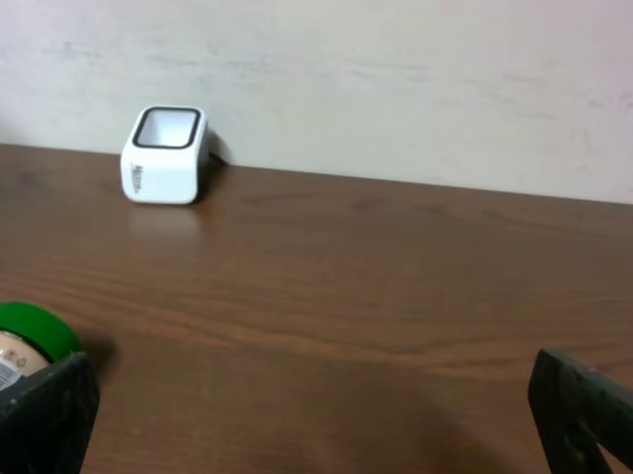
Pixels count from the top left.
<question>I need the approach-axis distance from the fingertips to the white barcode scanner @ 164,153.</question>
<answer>15.9 in ahead.</answer>
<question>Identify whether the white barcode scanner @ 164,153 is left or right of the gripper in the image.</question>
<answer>Easy: left.</answer>
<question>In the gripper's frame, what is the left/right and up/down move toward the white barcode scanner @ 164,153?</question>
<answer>Move the gripper 6.5 in left and 1.8 in down.</answer>
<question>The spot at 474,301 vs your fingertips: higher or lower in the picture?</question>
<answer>In the picture, the spot at 474,301 appears higher than the fingertips.</answer>
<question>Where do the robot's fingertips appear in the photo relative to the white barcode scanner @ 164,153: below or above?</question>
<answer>In the photo, the robot's fingertips are below the white barcode scanner @ 164,153.</answer>
